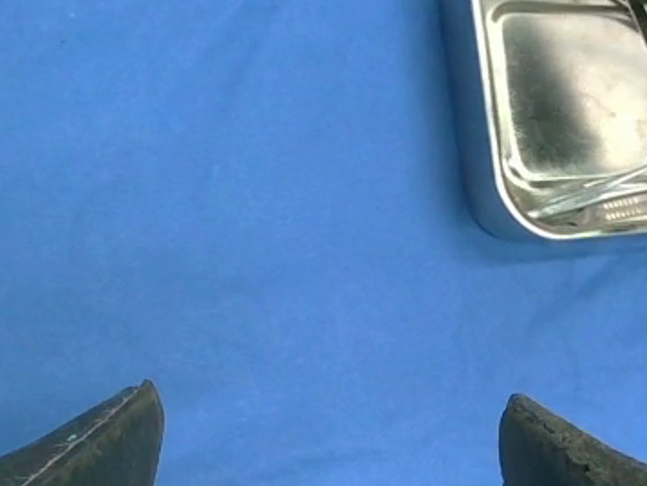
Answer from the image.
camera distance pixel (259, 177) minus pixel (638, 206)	-4.8 centimetres
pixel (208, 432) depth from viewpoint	28.9 centimetres
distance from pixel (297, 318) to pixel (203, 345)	4.2 centimetres
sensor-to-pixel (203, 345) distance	29.5 centimetres
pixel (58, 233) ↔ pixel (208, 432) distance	10.1 centimetres
